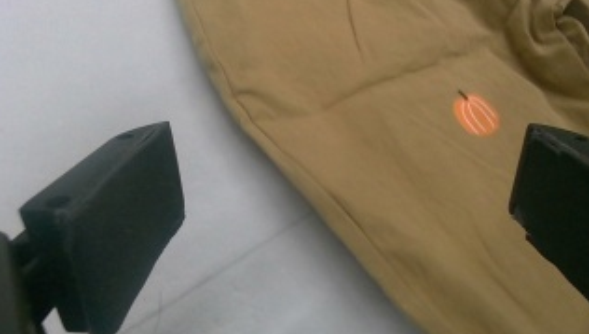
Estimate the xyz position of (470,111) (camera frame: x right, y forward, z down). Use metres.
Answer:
(0.086, 0.193, -0.027)

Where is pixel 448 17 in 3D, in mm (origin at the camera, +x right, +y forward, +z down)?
(82, 212, -79)

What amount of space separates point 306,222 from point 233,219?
2.7 cm

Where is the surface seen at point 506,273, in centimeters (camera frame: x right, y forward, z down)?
(8.4, 15.3, 4.2)

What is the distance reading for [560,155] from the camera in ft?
0.25

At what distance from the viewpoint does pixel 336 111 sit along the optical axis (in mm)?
180

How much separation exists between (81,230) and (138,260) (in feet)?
0.06

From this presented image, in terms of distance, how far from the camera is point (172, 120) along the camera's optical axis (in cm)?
17.0

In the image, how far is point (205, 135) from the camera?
168mm

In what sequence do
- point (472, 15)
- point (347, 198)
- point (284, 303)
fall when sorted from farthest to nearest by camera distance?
point (472, 15) → point (347, 198) → point (284, 303)

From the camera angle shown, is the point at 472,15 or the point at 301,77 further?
the point at 472,15

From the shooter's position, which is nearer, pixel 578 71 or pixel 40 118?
pixel 40 118

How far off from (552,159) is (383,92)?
115mm

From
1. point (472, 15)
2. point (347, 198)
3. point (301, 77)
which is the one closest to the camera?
point (347, 198)

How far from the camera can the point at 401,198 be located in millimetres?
165

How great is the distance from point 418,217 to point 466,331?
0.150ft

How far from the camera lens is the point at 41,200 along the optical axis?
2.62 inches

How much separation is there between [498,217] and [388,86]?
77 mm

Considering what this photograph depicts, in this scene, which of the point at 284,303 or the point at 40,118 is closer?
the point at 284,303

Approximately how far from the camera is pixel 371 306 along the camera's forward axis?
142 mm

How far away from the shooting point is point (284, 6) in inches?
8.16

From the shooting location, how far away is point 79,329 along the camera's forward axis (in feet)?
0.23
